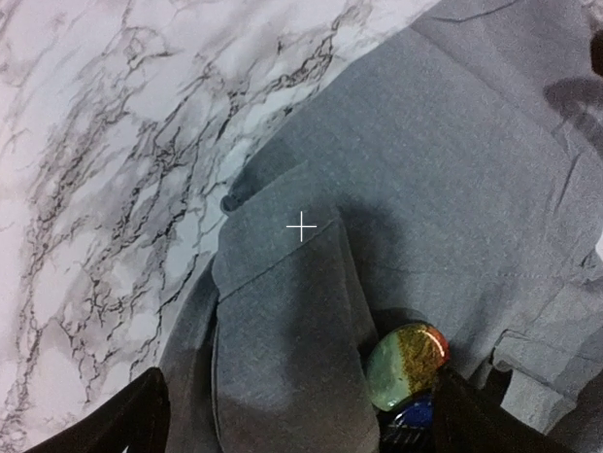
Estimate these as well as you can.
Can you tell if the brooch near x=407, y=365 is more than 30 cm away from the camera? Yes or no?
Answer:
no
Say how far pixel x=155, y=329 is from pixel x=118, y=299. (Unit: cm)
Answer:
From pixel x=155, y=329 to pixel x=118, y=299 it is 2.5 cm.
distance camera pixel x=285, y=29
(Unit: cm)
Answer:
From where the picture was taken, pixel x=285, y=29 is about 15.1 cm away.
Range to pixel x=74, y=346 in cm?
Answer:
Relative to the camera, pixel x=74, y=346 sits at a depth of 15.2 cm.
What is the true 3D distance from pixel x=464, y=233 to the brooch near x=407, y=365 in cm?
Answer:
Measured point to point, pixel x=464, y=233 and the brooch near x=407, y=365 are 6.4 cm apart.
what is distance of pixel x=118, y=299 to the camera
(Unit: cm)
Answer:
In camera coordinates, pixel x=118, y=299 has a depth of 15.1 cm.
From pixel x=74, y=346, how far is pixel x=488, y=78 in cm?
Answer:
The distance from pixel x=74, y=346 to pixel x=488, y=78 is 27.2 cm.
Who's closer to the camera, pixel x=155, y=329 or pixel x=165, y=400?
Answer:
Comparing pixel x=155, y=329 with pixel x=165, y=400, the nearer to the camera is pixel x=165, y=400.
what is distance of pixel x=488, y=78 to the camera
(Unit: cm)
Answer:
The distance between the lens and pixel x=488, y=78 is 14.2 cm.
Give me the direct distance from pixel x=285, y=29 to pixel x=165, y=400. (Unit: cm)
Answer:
Pixel x=165, y=400 lies at a distance from pixel x=285, y=29 of about 17.3 cm.
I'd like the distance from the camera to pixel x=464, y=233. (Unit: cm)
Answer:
In camera coordinates, pixel x=464, y=233 has a depth of 14.0 cm.
